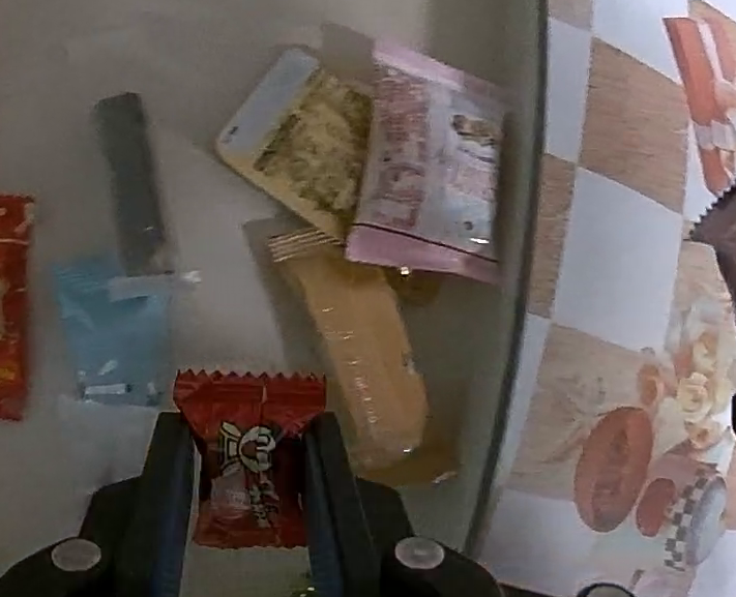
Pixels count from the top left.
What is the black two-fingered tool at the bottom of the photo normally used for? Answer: It is used for gripping and picking up objects.
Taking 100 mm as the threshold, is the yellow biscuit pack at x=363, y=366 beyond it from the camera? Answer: Yes.
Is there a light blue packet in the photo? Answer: Yes, there is a light blue packet on the left side.
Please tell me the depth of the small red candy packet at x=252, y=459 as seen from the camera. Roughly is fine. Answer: 115 mm.
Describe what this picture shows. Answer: A black gripper holds a small red wrapped packet above a pale surface with several other colourful packets, next to a checkered patterned covering on the right.
